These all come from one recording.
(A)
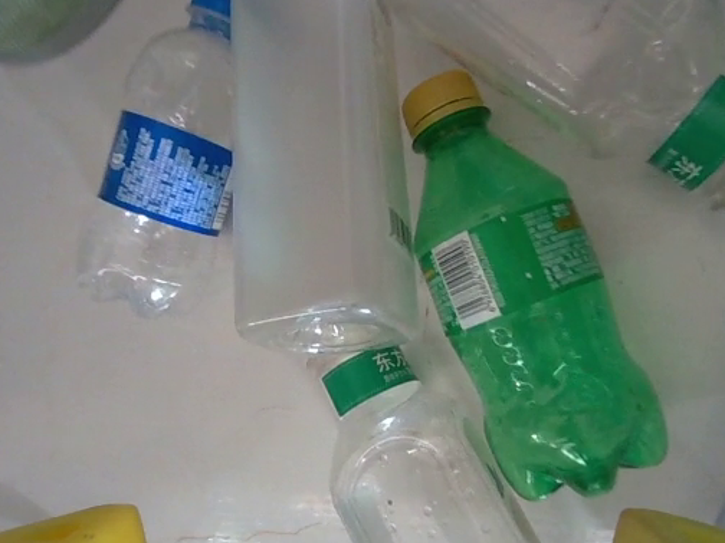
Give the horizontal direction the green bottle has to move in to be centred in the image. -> Left
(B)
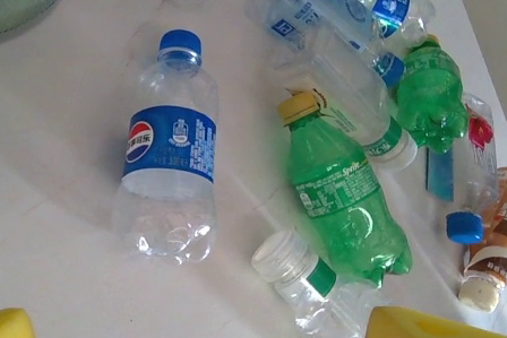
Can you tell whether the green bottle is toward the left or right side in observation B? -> Right
